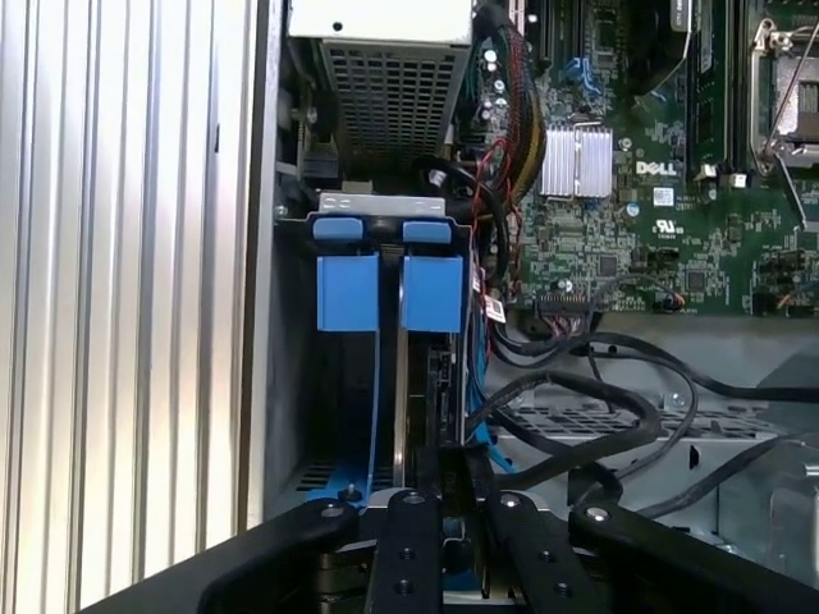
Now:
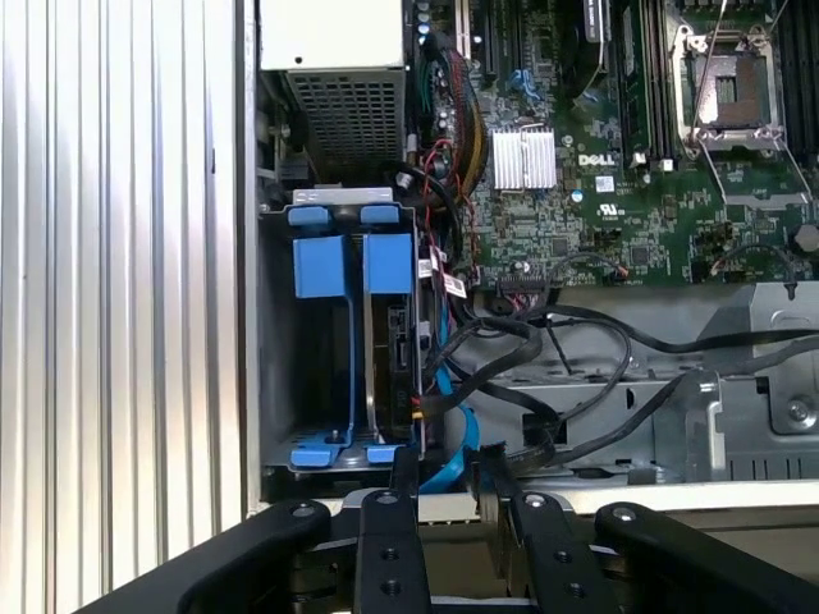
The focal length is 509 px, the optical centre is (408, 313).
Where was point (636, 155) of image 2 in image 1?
[705, 166]
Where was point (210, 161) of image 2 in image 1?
[213, 138]
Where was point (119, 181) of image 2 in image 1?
[107, 155]
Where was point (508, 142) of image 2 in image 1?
[560, 141]
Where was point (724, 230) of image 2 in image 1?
[796, 260]
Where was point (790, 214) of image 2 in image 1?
out of view
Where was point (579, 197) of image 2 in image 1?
[634, 210]
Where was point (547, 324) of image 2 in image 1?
[589, 353]
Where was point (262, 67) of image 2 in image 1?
[291, 32]
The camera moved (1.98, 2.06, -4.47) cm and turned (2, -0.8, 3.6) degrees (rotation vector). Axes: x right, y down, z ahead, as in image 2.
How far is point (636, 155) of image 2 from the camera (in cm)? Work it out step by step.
In image 1: (705, 166)
Lens distortion: small
Without the rotation = (705, 166) rotated by (-2, 0.8, -3.6) degrees = (702, 165)
Shift in x = 702 - 636 = 66 px
Pixels from centre = 702 - 408 = 294 px
Depth = (focal length * move right - pixels from centre * move ahead) / shift = (509 * 1.98 - 294 * (-4.47)) / 66 = (1007.82 - (-1314.18)) / 66 = 2322 / 66 = 35.2 cm
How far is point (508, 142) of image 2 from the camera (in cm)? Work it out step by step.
In image 1: (560, 141)
Lens distortion: small
Without the rotation = (560, 141) rotated by (-2, 0.8, -3.6) degrees = (555, 151)
Shift in x = 555 - 508 = 47 px
Pixels from centre = 555 - 408 = 147 px
Depth = (focal length * move right - pixels from centre * move ahead) / shift = (509 * 1.98 - 147 * (-4.47)) / 47 = (1007.82 - (-657.09)) / 47 = 1664.91 / 47 = 35.4 cm
